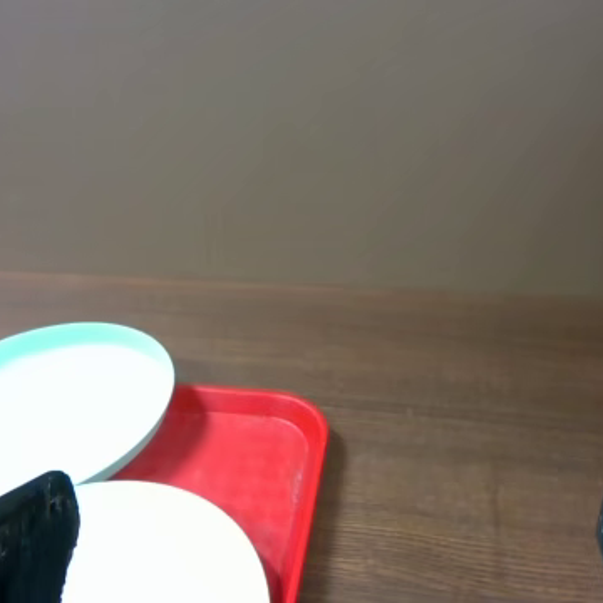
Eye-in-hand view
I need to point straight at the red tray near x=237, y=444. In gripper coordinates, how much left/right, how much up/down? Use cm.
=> 7.3 centimetres left / 18.0 centimetres down
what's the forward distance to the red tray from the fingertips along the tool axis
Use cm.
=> 23.2 centimetres
